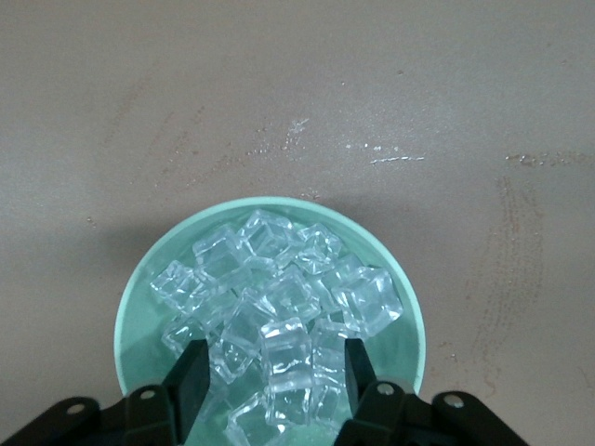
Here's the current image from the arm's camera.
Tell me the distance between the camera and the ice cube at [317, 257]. Close to 16.4 cm.
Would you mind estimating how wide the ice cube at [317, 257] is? 1.7 cm
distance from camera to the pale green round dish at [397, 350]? It's 16.0 cm away.
